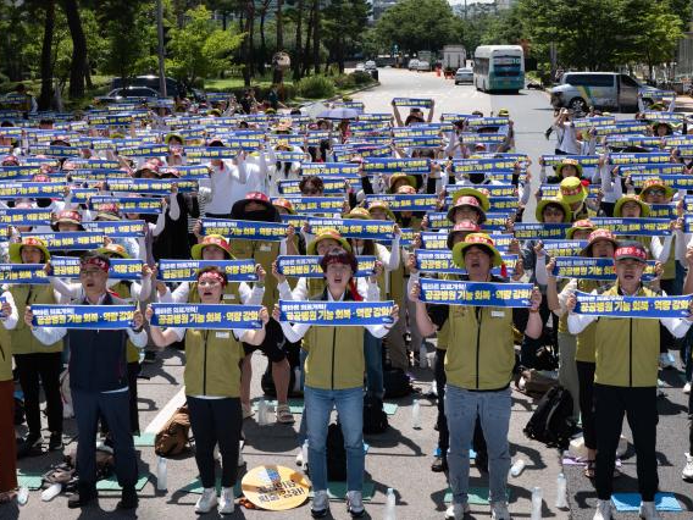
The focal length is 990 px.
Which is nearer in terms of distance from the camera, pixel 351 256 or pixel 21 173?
pixel 351 256

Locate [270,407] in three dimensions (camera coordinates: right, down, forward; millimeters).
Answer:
(-758, 1461, 9810)

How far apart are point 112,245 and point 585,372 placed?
429cm

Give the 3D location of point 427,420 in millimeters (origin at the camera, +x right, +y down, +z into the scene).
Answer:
(781, 1544, 9503)

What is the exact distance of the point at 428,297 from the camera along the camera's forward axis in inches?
285

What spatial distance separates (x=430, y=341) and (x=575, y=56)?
47612 mm

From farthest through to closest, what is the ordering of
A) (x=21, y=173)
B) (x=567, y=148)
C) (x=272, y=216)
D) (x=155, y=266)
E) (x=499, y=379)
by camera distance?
(x=567, y=148), (x=21, y=173), (x=272, y=216), (x=155, y=266), (x=499, y=379)

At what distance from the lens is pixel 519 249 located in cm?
798

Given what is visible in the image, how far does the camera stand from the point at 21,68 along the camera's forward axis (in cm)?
6461

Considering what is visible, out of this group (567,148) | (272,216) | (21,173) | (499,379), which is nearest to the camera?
(499,379)

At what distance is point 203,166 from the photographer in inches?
526

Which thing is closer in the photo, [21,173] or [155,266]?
[155,266]

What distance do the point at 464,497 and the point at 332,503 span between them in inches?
43.4

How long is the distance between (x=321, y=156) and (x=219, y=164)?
337 cm

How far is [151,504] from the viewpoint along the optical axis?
7.82m

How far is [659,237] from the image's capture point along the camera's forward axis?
32.8 ft

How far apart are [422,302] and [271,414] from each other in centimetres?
296

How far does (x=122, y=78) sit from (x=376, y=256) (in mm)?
35296

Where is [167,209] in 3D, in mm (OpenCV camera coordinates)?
(-2232, -632, 12320)

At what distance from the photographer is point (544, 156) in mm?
14628

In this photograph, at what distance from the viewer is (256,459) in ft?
28.4

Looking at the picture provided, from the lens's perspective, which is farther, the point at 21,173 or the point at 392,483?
the point at 21,173

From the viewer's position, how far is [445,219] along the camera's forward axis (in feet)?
35.1
